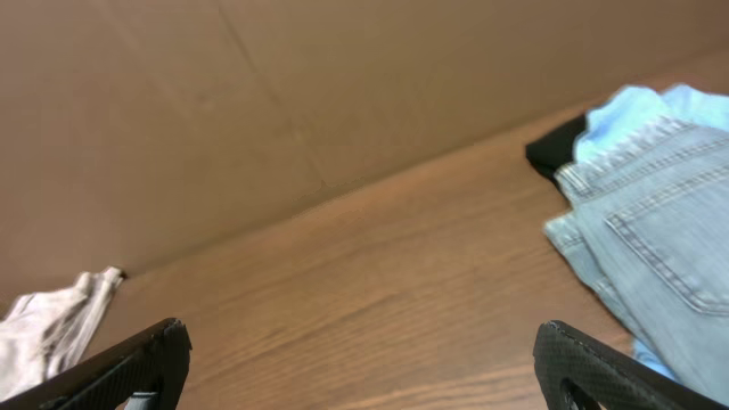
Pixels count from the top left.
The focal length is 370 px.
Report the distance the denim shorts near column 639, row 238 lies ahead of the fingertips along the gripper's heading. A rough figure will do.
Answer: 0.22 m
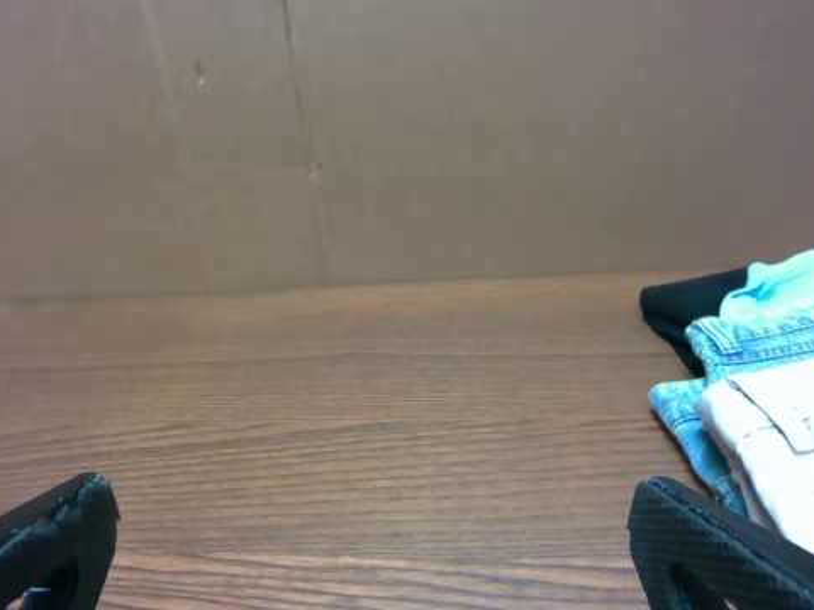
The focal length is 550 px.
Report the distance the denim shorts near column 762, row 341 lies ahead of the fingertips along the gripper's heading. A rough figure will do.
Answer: 0.25 m
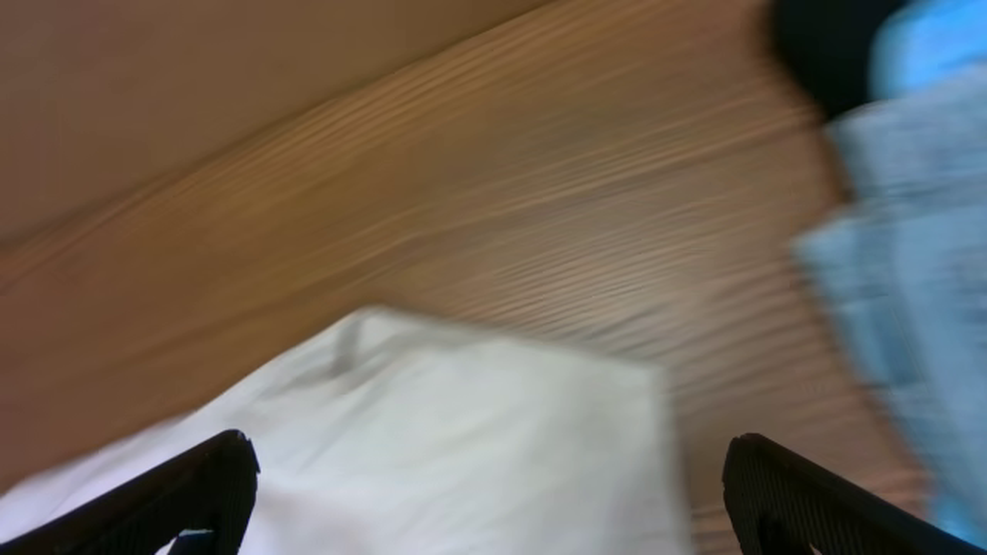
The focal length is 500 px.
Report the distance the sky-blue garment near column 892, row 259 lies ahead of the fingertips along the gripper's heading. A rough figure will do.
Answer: 0.16 m
